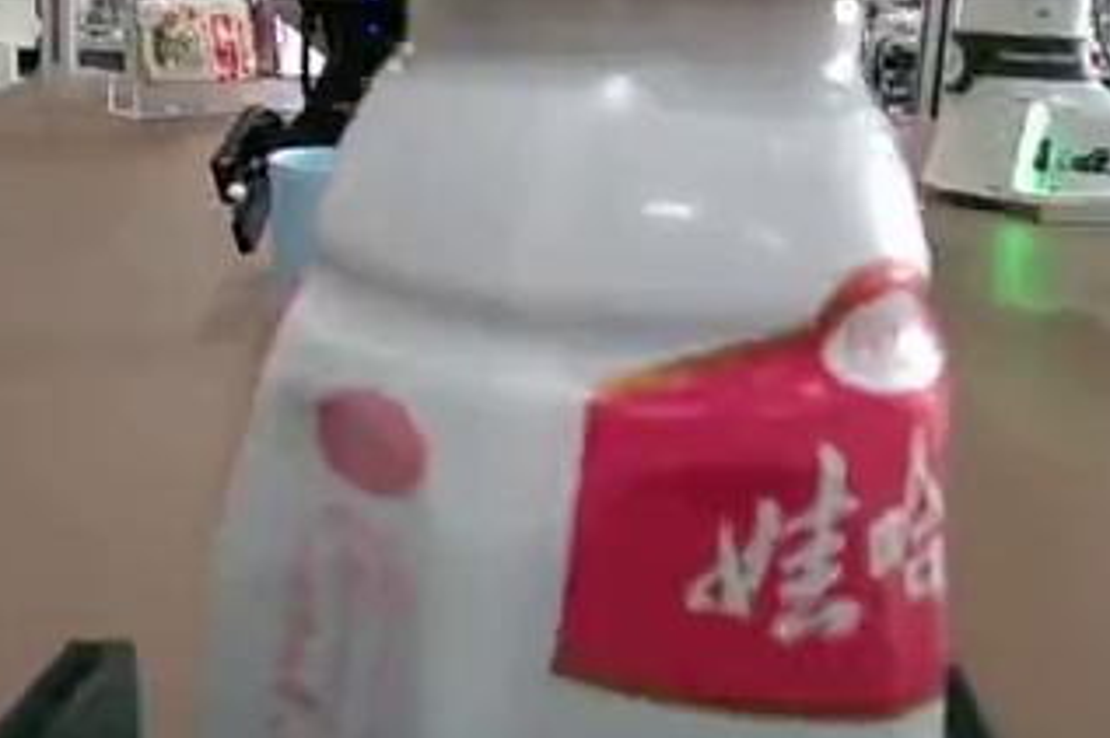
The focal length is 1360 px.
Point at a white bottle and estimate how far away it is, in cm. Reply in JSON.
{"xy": [572, 673], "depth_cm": 8.5}
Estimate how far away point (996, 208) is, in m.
1.163
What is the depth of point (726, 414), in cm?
8.5
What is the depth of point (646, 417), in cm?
8.5
